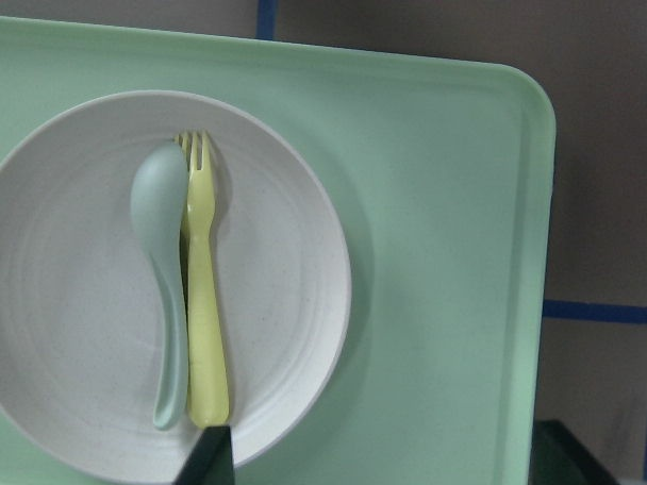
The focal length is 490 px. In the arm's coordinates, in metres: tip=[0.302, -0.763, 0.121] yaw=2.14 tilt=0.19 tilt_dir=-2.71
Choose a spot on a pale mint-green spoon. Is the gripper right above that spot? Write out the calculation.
Pale mint-green spoon: pixel (162, 178)
Going straight down, the gripper lands at: (360, 374)
Gap right in the picture ≈ -0.106 m
Gap up in the picture ≈ 0.112 m
Picture right, in the arm's axes = (cos(yaw), sin(yaw)) = (cos(2.14), sin(2.14)) = (-0.539, 0.842)
Picture up, in the arm's axes = (-sin(yaw), cos(yaw)) = (-0.842, -0.539)
Move = gap right · picture right + gap up · picture up = -0.106 · (-0.539, 0.842) + 0.112 · (-0.842, -0.539) = (-0.037, -0.150) m
Target = tip + move = (0.302, -0.763) + (-0.037, -0.150) = (0.265, -0.913) m
Length of the move = √((-0.037)² + (-0.150)²) = 0.154 m
Lined up (within 0.02 m)? 0.154 ≥ 0.02, so no
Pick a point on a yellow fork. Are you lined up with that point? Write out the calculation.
Yellow fork: pixel (209, 394)
Going straight down, the gripper lands at: (360, 374)
Gap right in the picture ≈ -0.083 m
Gap up in the picture ≈ -0.006 m
Picture right, in the arm's axes = (cos(yaw), sin(yaw)) = (cos(2.14), sin(2.14)) = (-0.539, 0.842)
Picture up, in the arm's axes = (-sin(yaw), cos(yaw)) = (-0.842, -0.539)
Move = gap right · picture right + gap up · picture up = -0.083 · (-0.539, 0.842) + (-0.006) · (-0.842, -0.539) = (0.050, -0.067) m
Target = tip + move = (0.302, -0.763) + (0.050, -0.067) = (0.352, -0.830) m
Length of the move = √(0.050² + (-0.067)²) = 0.084 m
Lined up (within 0.02 m)? 0.084 ≥ 0.02, so no
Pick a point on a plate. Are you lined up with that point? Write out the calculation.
Plate: pixel (81, 324)
Going straight down, the gripper lands at: (360, 374)
Gap right in the picture ≈ -0.158 m
Gap up in the picture ≈ 0.033 m
Picture right, in the arm's axes = (cos(yaw), sin(yaw)) = (cos(2.14), sin(2.14)) = (-0.539, 0.842)
Picture up, in the arm's axes = (-sin(yaw), cos(yaw)) = (-0.842, -0.539)
Move = gap right · picture right + gap up · picture up = -0.158 · (-0.539, 0.842) + 0.033 · (-0.842, -0.539) = (0.057, -0.151) m
Target = tip + move = (0.302, -0.763) + (0.057, -0.151) = (0.359, -0.914) m
Length of the move = √(0.057² + (-0.151)²) = 0.161 m
Lined up (within 0.02 m)? 0.161 ≥ 0.02, so no
